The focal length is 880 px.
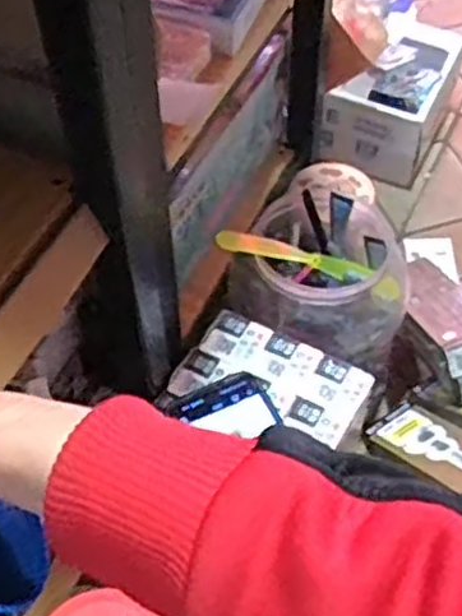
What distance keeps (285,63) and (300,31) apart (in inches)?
1.40

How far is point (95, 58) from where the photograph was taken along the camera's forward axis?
42.2 cm

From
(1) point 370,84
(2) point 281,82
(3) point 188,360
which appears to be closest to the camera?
(3) point 188,360

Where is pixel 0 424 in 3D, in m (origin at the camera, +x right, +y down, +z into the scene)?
(-0.085, 0.043, 0.327)

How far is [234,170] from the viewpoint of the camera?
2.686 feet

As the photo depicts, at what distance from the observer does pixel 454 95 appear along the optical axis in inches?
44.84

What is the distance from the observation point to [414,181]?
1032 mm

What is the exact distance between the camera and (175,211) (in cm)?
73.7

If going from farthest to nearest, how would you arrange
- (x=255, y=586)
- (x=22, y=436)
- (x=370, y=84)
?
(x=370, y=84) → (x=22, y=436) → (x=255, y=586)

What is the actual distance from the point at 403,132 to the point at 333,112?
0.280 ft

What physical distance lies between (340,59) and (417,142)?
17.7cm

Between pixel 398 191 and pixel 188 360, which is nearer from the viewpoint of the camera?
pixel 188 360

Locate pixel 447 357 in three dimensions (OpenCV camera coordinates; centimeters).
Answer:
(17.6, 4.1, 70.7)

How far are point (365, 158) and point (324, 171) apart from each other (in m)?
0.190

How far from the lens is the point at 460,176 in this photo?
3.499ft

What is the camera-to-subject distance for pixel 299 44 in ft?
2.719

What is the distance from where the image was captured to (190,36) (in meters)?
0.634

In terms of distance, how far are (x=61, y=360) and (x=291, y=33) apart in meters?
0.387

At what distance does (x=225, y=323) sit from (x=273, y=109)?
0.877ft

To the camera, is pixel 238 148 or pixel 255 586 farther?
pixel 238 148

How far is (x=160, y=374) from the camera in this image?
665 millimetres

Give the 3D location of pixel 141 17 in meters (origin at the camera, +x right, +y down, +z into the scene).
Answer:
(-0.048, -0.155, 0.466)

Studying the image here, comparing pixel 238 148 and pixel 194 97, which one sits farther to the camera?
pixel 238 148
